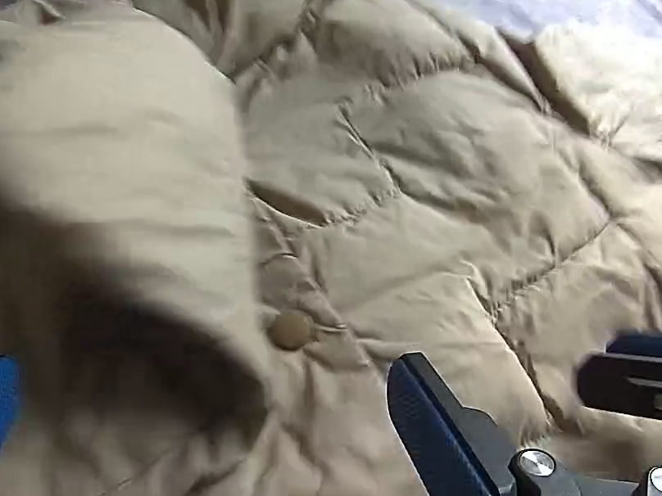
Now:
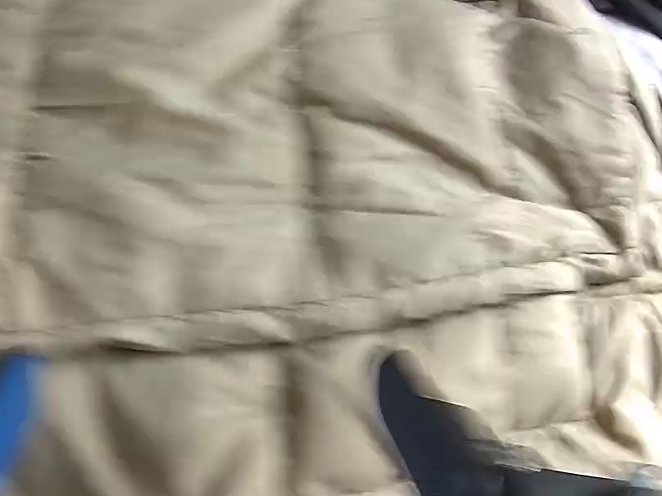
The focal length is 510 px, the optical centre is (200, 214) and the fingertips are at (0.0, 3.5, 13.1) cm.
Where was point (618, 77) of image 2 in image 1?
[448, 52]
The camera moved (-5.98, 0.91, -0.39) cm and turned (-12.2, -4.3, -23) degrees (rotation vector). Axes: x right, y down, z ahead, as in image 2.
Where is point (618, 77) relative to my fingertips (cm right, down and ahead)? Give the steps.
In image 1: (448, 52)
Lens distortion: too large to triangulate
Estimated depth ≈ 20.2 cm
Right of the camera ≈ 23.0 cm
Down from the camera ≈ -7.6 cm
From the fingertips = (right, down, depth) − fingertips = (23.0, -7.6, 20.2) − (0.0, 3.5, 13.1) = (23.0, -11.1, 7.1) cm
Between the fingers? no
